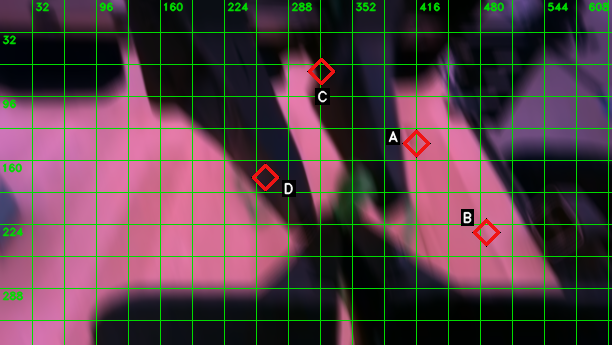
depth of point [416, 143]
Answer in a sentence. The camera's distance to point [416, 143] comes out to 39.9 centimeters.
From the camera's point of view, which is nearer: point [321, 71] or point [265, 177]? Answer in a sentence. Between point [321, 71] and point [265, 177], the lens is nearest to point [265, 177].
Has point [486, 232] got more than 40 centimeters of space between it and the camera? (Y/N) N
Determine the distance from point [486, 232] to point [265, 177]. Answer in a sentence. Between point [486, 232] and point [265, 177], the distance is 30.0 centimeters.
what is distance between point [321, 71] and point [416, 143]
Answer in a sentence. distance from point [321, 71] to point [416, 143] is roughly 30.1 centimeters
